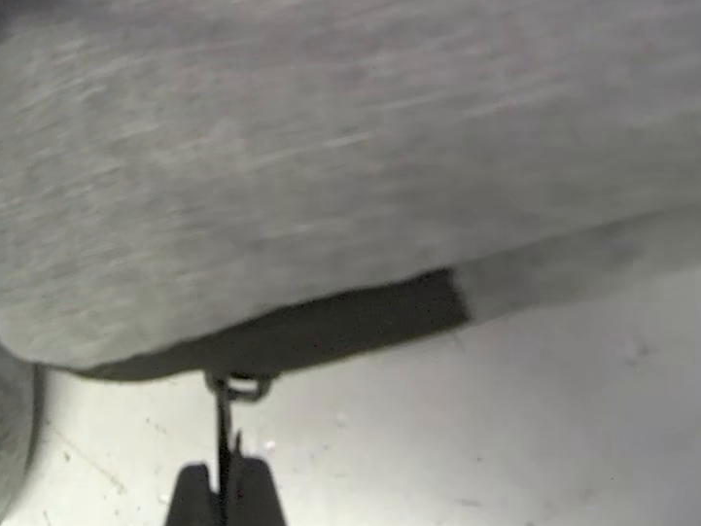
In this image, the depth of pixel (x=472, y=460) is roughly 138 millimetres.
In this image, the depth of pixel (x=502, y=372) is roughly 134 millimetres.
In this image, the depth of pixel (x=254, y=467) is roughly 96 millimetres.
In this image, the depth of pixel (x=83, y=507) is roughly 169 millimetres.
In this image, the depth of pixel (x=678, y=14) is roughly 88 millimetres.
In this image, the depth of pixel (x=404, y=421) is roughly 141 millimetres.
